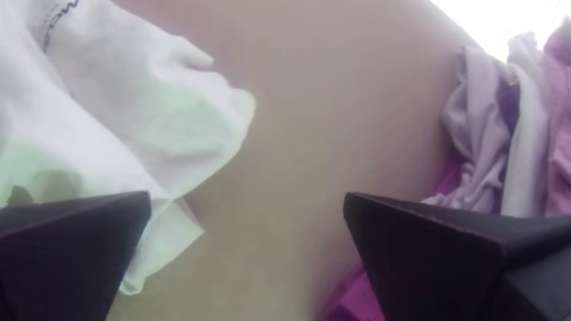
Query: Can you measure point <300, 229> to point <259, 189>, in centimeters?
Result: 4.2 centimeters
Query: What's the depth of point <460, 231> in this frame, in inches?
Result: 2.3 inches
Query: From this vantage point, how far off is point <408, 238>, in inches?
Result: 3.0 inches
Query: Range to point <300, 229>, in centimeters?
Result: 23.2 centimeters
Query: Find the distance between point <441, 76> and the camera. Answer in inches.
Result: 11.2 inches
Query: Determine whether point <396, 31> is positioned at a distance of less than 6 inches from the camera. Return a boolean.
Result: False
